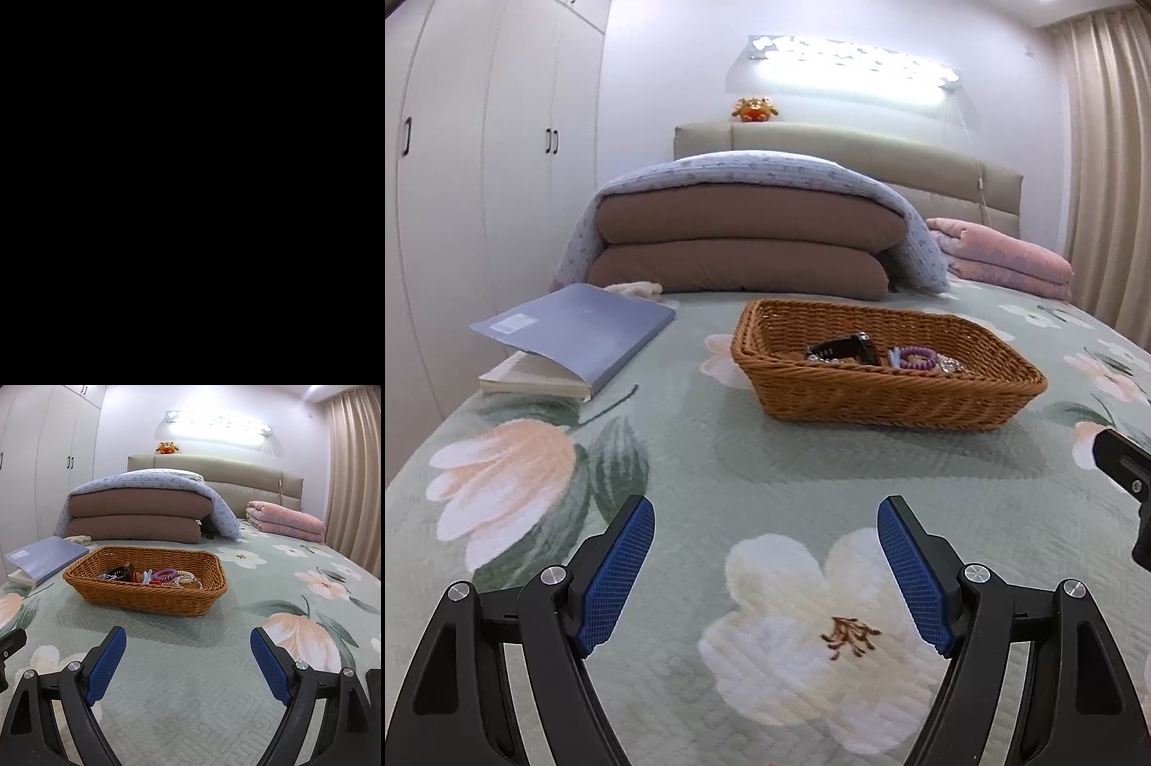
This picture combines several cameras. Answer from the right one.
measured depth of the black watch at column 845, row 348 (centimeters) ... 33.9
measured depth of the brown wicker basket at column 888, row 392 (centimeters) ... 26.5
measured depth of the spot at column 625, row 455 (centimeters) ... 25.4
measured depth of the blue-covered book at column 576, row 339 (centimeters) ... 36.8
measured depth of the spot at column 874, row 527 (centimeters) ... 20.4
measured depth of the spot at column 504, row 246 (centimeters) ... 104.1
